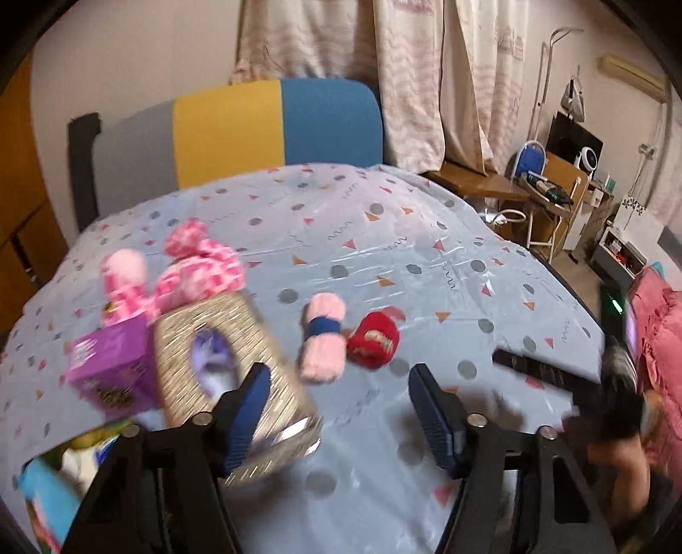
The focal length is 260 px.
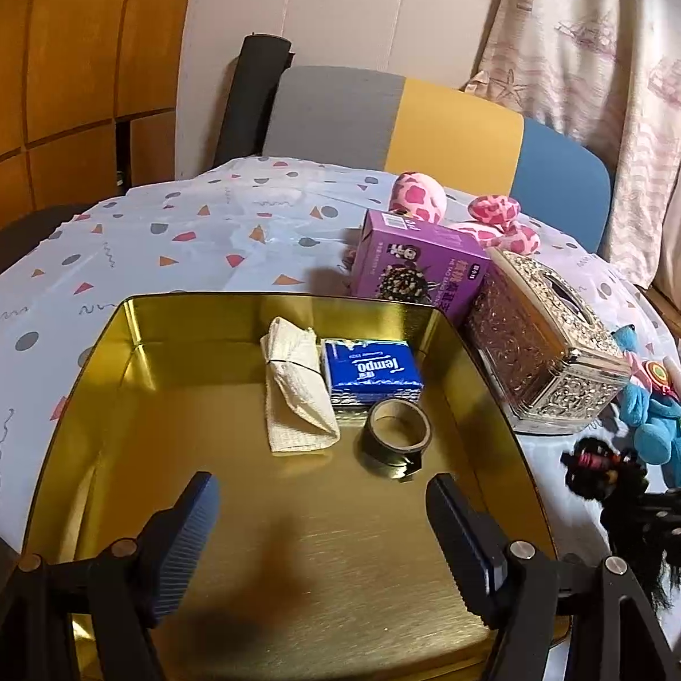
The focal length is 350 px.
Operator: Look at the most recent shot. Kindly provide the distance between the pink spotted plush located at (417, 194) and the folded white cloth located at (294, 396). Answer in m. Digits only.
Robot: 0.298
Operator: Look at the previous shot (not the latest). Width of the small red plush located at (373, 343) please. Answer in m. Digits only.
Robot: 0.061
